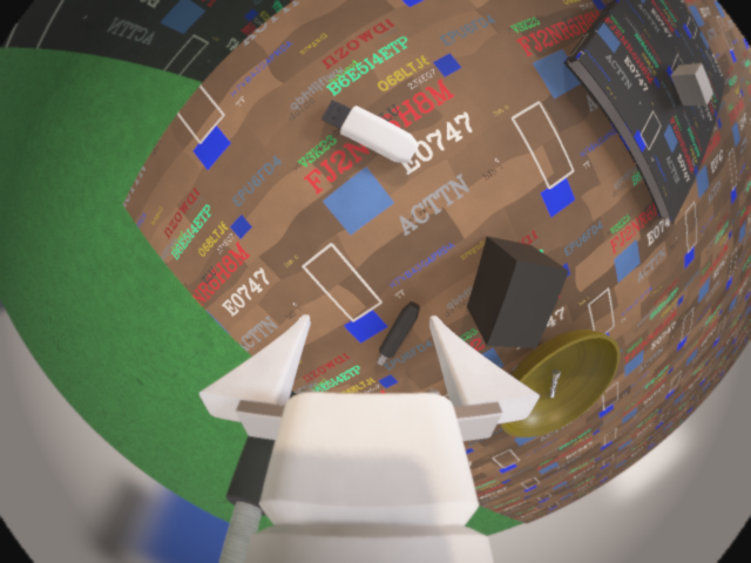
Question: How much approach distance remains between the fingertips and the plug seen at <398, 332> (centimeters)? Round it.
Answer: 2

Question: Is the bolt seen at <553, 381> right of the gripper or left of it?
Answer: right

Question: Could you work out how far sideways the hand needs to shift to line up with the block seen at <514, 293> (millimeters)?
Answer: 70 to the right

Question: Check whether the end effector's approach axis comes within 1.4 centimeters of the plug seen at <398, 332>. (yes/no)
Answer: no

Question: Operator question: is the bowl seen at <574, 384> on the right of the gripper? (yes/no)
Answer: yes

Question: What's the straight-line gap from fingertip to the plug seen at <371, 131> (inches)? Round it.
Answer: 4

